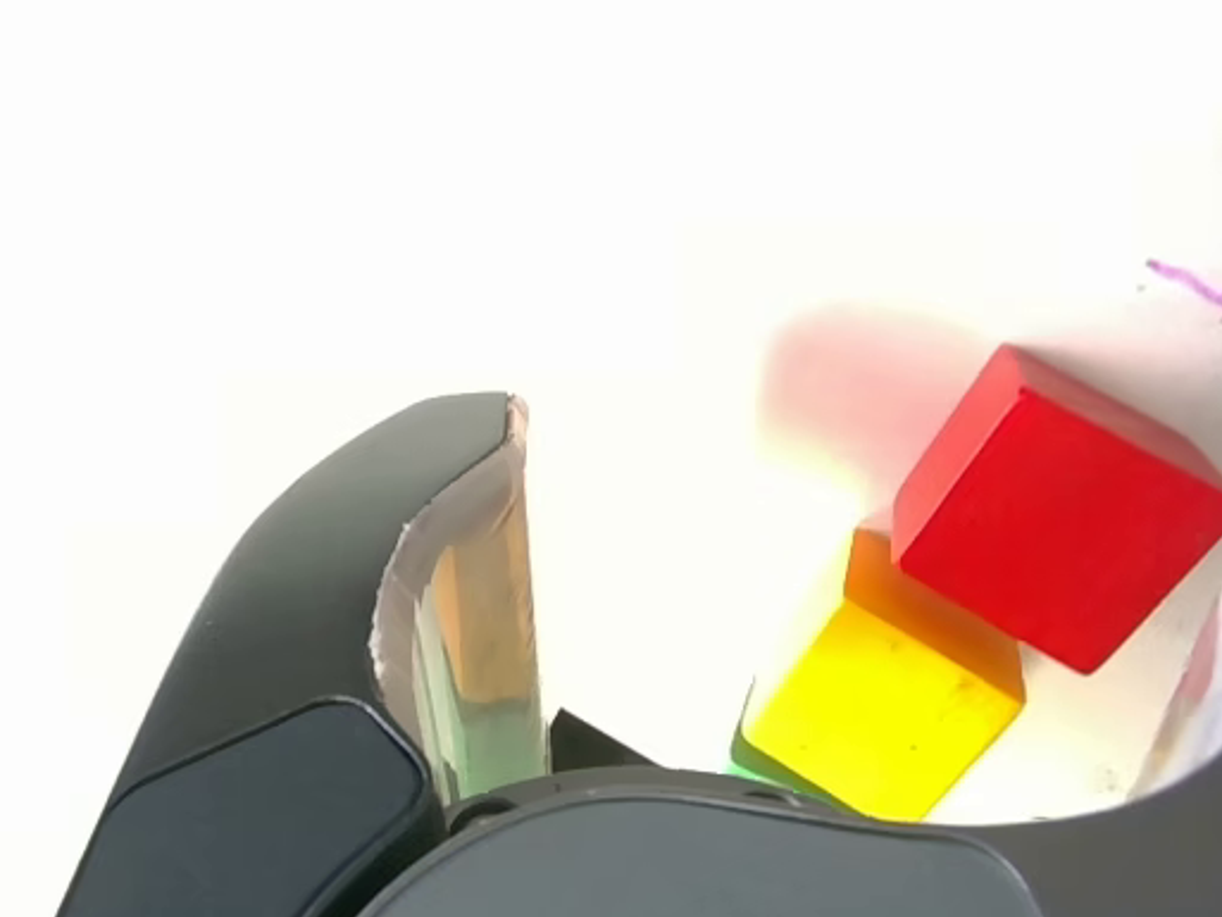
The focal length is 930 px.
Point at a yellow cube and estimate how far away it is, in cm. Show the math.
Position in the image: (903, 689)
Edge pixels: (815, 639), (988, 745)
Size in pixels = √((988 - 815)² + (745 - 639)²) = 203 px
Real size ≈ 3.8 cm
Distance = focal length · real size / size in pixels = 930 · 3.8 / 203 = 17.4 cm
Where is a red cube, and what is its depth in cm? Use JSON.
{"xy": [1054, 510], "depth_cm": 16.1}
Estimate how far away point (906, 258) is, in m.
0.193
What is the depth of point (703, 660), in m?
0.242
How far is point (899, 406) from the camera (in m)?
0.203
